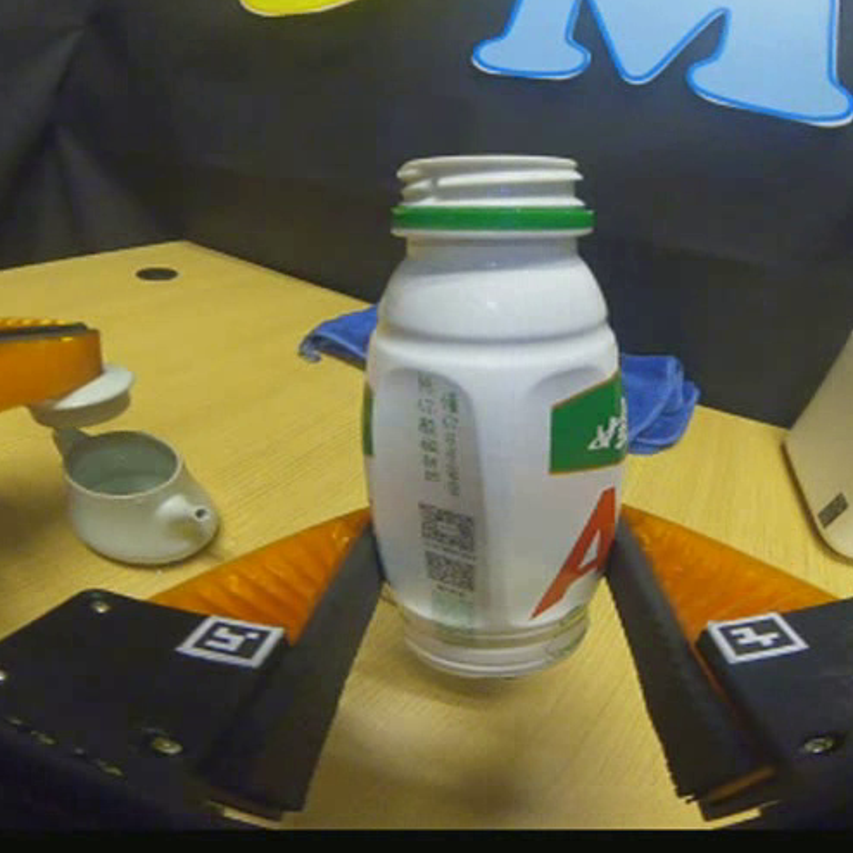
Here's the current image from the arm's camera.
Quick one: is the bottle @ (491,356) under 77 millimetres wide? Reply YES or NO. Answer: YES
